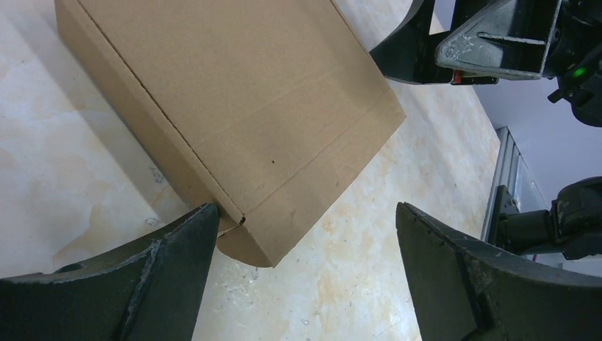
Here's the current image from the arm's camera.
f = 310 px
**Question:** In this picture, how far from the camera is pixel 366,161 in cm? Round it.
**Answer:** 22 cm

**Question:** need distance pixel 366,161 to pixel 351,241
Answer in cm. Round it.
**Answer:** 7 cm

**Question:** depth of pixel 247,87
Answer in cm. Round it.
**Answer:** 17 cm

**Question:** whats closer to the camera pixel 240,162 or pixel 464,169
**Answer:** pixel 240,162

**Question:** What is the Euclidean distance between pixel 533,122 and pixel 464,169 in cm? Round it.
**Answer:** 33 cm

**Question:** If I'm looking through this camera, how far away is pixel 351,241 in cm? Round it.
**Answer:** 26 cm

